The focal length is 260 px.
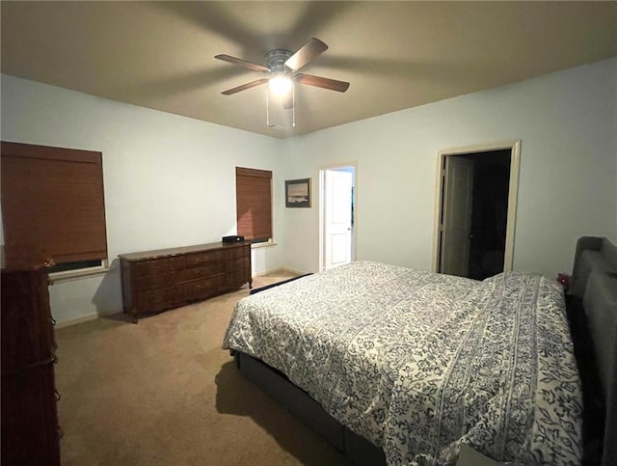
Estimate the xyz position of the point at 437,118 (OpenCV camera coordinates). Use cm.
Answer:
(156, -139, 320)

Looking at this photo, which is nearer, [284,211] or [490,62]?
[490,62]

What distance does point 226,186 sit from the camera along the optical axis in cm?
425

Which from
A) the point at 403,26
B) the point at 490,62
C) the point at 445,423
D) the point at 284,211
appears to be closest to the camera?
the point at 445,423

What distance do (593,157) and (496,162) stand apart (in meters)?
2.13

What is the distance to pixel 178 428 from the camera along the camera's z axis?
1.64 metres

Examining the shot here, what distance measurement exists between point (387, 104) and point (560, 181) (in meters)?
1.95

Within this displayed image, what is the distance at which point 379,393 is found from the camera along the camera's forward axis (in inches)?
46.8

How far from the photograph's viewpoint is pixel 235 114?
141 inches

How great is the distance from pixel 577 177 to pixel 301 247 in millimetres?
3699

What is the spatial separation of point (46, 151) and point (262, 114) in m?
2.38

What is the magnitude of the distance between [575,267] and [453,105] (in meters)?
2.05

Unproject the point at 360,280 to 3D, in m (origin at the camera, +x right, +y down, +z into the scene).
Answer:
(0.48, 0.44, 2.45)

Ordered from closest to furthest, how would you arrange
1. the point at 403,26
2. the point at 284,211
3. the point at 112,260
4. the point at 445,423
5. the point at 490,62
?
1. the point at 445,423
2. the point at 403,26
3. the point at 490,62
4. the point at 112,260
5. the point at 284,211

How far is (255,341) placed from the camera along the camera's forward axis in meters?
1.83

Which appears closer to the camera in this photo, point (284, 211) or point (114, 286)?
point (114, 286)

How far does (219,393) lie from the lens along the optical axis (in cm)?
195

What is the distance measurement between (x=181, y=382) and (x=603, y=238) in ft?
11.4

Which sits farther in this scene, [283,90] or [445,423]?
[283,90]

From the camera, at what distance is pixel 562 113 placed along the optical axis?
2.44 meters

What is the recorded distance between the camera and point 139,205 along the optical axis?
11.1 feet

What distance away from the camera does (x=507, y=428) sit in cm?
87

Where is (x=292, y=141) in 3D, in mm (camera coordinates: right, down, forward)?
(-294, -1693, 4875)
